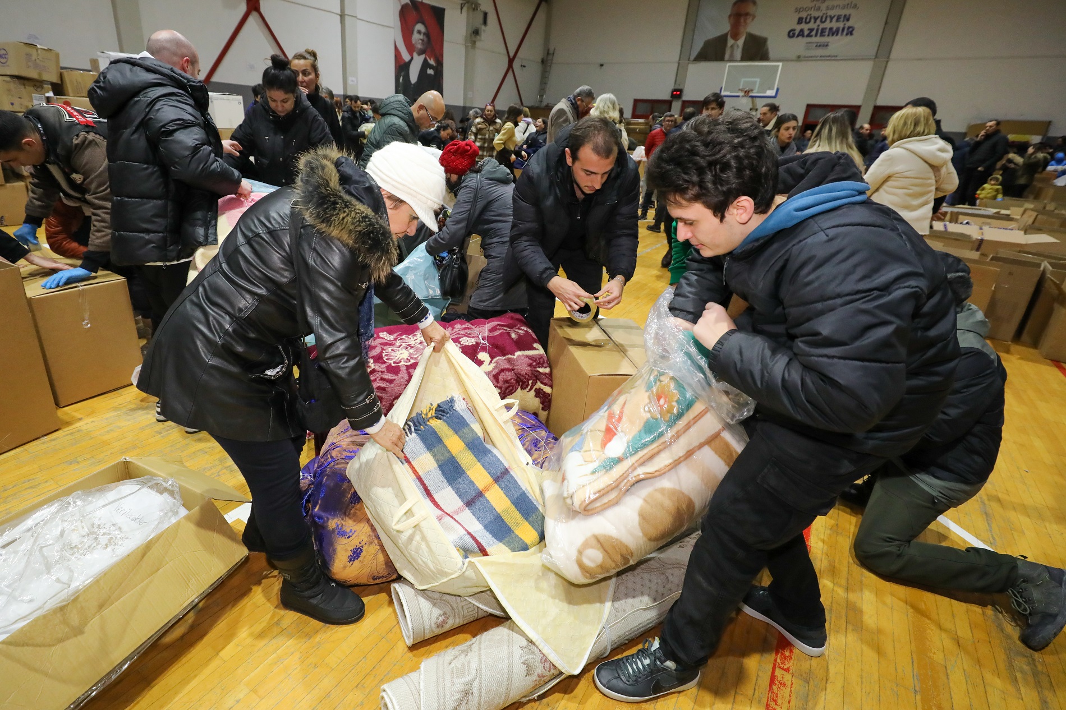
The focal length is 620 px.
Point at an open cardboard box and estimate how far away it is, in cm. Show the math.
Position in the image: (588, 365)
Endpoints: (548, 429), (620, 319)
Size in the image = √((620 - 548)² + (429 - 319)²) = 131 px
Real size ≈ 48.8 cm
Depth = focal length × real size / size in the image = 620 × 48.8 / 131 = 231.0 cm
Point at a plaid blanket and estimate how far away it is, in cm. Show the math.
Position in the image: (468, 482)
Endpoints: (419, 414), (517, 550)
Size in the image = √((517 - 419)² + (550 - 414)²) = 168 px
Real size ≈ 48.4 cm
Depth = focal length × real size / size in the image = 620 × 48.4 / 168 = 178.6 cm
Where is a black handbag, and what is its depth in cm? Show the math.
Position in the image: (310, 371)
Endpoints: (291, 211), (321, 433)
Size in the image = √((321 - 291)² + (433 - 211)²) = 224 px
Real size ≈ 58.2 cm
Depth = focal length × real size / size in the image = 620 × 58.2 / 224 = 161.1 cm
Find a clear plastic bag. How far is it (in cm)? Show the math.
Position in the image: (690, 364)
Endpoints: (648, 313), (741, 420)
Size in the image = √((741 - 648)² + (420 - 313)²) = 142 px
Real size ≈ 36.2 cm
Depth = focal length × real size / size in the image = 620 × 36.2 / 142 = 158.1 cm
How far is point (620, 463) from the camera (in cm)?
160.0
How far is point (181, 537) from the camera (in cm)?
165.0
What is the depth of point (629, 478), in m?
1.593
